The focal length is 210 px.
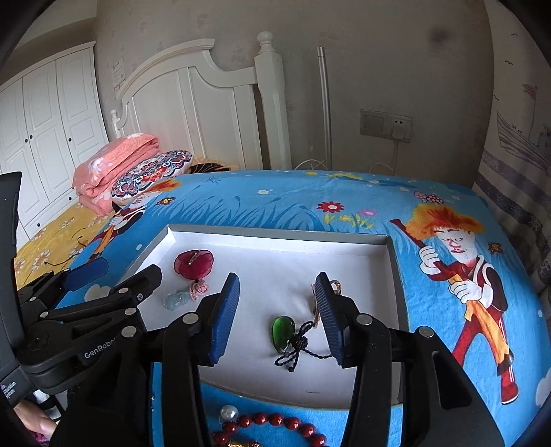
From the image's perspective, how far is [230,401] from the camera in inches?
4.87

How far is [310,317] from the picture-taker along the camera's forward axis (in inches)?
7.08

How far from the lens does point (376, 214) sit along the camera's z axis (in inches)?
11.79

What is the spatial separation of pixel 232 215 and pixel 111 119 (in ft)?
6.56

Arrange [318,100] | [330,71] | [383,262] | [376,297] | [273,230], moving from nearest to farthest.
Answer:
[376,297] → [383,262] → [273,230] → [330,71] → [318,100]

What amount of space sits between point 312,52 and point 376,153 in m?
0.42

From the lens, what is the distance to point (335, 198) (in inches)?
13.56

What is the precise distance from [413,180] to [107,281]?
0.60 m

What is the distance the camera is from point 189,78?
732 mm

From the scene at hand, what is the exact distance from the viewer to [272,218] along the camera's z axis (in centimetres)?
32.1

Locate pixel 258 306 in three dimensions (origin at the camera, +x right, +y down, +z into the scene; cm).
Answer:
(-1.9, 7.7, 19.6)

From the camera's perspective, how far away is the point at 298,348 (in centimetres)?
15.0

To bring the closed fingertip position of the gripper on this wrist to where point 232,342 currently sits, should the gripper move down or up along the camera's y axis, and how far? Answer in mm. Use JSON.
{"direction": "down", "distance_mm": 67}

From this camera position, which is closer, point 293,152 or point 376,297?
point 376,297

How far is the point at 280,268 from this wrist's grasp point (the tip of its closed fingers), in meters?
0.10

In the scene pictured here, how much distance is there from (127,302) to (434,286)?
10.83 inches

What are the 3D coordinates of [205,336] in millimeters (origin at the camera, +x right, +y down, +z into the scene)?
(-27, 41, 70)

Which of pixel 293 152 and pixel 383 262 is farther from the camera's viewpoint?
pixel 293 152

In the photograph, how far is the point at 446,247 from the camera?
8.63 inches

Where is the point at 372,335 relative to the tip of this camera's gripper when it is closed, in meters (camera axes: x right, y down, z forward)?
(0.034, 0.003, -0.064)

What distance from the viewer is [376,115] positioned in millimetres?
571

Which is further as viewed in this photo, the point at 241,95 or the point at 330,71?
the point at 241,95

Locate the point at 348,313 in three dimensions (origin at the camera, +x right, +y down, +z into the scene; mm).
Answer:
(30, 37, 81)

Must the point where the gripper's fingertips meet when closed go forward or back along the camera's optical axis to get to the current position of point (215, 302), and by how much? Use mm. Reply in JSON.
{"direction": "back", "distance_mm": 39}

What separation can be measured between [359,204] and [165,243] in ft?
0.99

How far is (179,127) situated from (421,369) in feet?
3.91

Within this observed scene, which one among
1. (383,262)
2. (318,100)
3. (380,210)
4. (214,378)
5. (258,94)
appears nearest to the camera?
(214,378)
